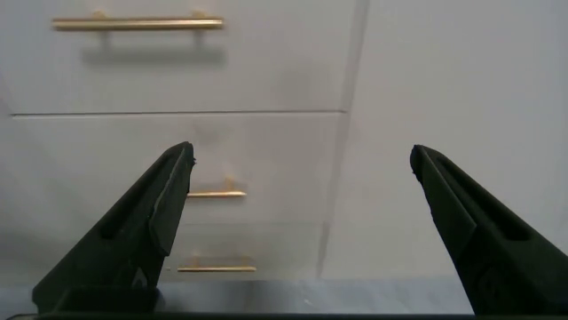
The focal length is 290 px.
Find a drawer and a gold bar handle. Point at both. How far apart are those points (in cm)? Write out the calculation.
Drawer: at (264, 65), depth ~ 32.4 cm
Gold bar handle: at (198, 21), depth ~ 27.1 cm
Difference across the image ~ 6.4 cm
Depth difference = 32.4 - 27.1 = 5.3 cm
Straight-line distance = sqrt(difference across the image**2 + depth difference**2) = sqrt(6.4**2 + 5.3**2) = 8.3 cm
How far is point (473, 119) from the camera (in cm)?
40.9
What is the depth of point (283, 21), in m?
0.292
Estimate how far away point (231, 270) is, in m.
0.620
